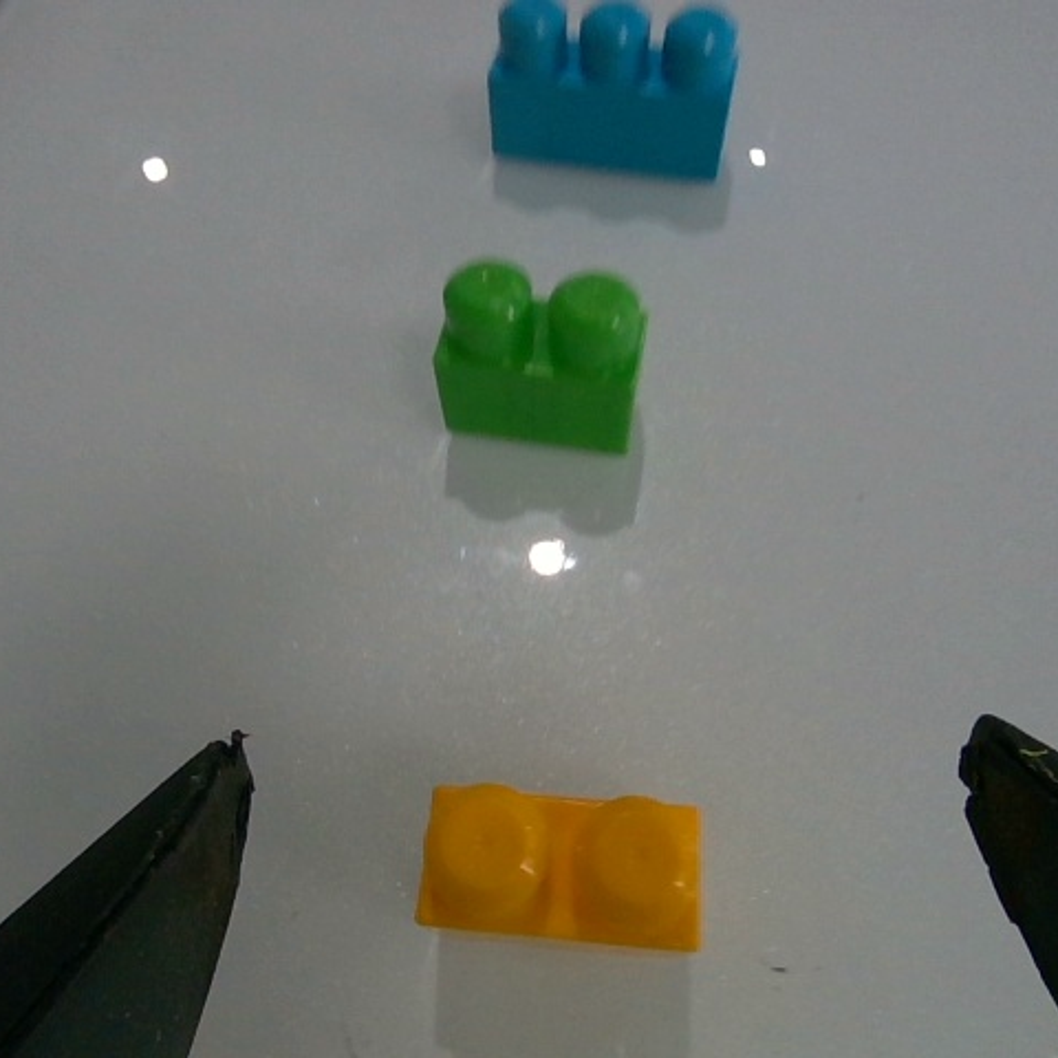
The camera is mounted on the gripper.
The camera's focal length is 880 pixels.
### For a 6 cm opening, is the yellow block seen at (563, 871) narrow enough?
yes

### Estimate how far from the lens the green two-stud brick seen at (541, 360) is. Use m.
0.271 m

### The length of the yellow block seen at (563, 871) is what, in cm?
5.9 cm

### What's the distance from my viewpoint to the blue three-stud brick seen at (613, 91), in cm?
33.8 cm

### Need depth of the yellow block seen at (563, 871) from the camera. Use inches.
7.5 in

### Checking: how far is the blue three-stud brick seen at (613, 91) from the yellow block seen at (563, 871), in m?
0.288 m

